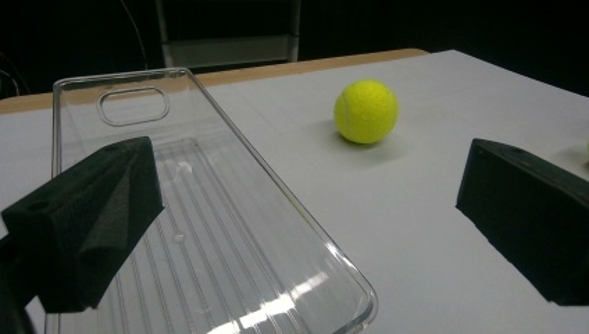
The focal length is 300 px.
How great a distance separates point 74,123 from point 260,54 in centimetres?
155.1

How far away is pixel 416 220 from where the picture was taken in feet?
0.808

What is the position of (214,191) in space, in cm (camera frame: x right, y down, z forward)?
(-6.8, 2.0, 25.6)

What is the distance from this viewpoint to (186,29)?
1466 millimetres

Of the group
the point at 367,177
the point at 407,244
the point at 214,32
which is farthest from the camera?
the point at 214,32

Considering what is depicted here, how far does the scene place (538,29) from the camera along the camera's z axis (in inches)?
30.16

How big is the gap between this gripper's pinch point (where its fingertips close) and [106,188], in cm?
6.3

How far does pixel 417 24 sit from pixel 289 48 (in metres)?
0.754

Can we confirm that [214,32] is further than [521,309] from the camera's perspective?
Yes

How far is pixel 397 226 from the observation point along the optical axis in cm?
24.0

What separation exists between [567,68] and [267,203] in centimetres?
86.4

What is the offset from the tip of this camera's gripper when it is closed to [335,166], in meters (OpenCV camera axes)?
(0.035, 0.004, 0.189)

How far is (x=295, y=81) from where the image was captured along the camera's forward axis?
1.520 feet

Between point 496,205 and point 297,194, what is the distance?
0.629 feet

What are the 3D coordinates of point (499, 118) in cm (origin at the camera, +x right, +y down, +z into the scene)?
(28.1, -6.6, 41.1)

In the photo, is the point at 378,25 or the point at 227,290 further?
the point at 378,25

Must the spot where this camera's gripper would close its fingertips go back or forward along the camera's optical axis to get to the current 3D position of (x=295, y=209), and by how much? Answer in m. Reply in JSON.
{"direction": "forward", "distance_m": 0.059}

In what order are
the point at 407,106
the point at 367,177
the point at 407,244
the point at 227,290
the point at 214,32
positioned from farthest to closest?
the point at 214,32, the point at 407,106, the point at 367,177, the point at 407,244, the point at 227,290

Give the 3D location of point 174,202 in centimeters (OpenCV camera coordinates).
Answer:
(-9.6, 2.8, 24.1)

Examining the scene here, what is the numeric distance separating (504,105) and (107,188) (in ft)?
1.750

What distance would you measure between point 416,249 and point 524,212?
0.166 metres

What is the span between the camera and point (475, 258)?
22.0 cm

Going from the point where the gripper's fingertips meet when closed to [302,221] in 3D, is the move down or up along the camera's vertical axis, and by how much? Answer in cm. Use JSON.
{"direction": "down", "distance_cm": 3.5}

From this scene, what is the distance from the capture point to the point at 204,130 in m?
0.293

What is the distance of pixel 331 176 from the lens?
284 millimetres

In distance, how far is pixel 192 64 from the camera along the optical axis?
1567mm

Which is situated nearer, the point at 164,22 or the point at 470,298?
the point at 470,298
